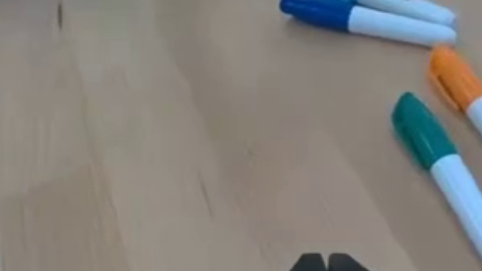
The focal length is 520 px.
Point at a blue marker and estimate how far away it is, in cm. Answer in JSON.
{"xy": [326, 13], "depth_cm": 25.7}
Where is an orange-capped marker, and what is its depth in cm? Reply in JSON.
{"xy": [465, 93], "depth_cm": 21.5}
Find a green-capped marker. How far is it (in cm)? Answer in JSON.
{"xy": [418, 128], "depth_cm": 20.6}
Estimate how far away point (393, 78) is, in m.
0.238
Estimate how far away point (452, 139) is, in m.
0.213
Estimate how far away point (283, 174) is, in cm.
21.2
